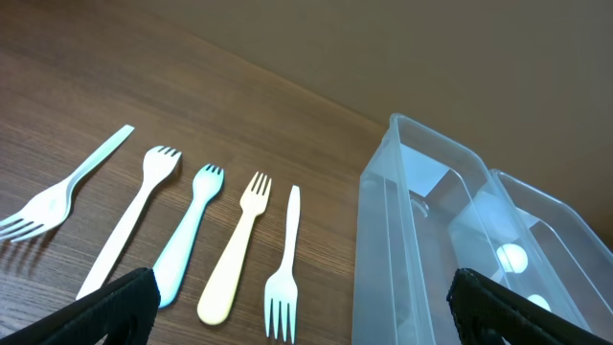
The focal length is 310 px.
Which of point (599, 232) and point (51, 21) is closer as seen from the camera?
point (51, 21)

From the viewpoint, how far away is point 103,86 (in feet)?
1.145

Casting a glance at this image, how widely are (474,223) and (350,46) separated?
0.346 meters

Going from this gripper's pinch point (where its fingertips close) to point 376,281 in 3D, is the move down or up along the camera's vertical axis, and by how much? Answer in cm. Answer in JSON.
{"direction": "down", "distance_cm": 5.0}

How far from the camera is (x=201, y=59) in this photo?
0.497 metres

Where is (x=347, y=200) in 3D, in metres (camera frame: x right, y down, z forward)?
(0.049, 0.034, 0.381)

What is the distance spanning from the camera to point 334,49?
0.540m

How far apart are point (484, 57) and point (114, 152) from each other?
550mm

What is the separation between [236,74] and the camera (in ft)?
1.677

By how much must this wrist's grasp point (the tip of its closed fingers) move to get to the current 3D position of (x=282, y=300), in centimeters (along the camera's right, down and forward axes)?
(-1.9, 6.6, 14.9)

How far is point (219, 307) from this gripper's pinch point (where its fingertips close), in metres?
0.150

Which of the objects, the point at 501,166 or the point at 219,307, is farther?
the point at 501,166

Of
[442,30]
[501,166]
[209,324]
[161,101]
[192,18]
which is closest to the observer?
[209,324]

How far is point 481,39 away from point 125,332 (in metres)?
0.588

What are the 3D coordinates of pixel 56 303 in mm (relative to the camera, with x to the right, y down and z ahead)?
(-150, 78, 184)

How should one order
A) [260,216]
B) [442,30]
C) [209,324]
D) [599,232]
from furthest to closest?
[599,232]
[442,30]
[260,216]
[209,324]

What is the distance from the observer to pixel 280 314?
0.776 ft

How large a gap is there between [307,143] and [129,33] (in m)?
0.318

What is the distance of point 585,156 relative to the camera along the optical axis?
1.909ft

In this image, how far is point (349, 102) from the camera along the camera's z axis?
0.591m

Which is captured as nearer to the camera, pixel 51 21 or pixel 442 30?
pixel 51 21

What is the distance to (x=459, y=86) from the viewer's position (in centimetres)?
54.4

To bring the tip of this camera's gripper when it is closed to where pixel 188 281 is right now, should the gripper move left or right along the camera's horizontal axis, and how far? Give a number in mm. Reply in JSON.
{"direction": "left", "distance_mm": 86}

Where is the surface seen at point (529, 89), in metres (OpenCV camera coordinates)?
(0.381, -0.143, 0.528)

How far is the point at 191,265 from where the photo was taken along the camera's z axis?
237 millimetres

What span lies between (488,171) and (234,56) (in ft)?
1.471

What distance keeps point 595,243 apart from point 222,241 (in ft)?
1.348
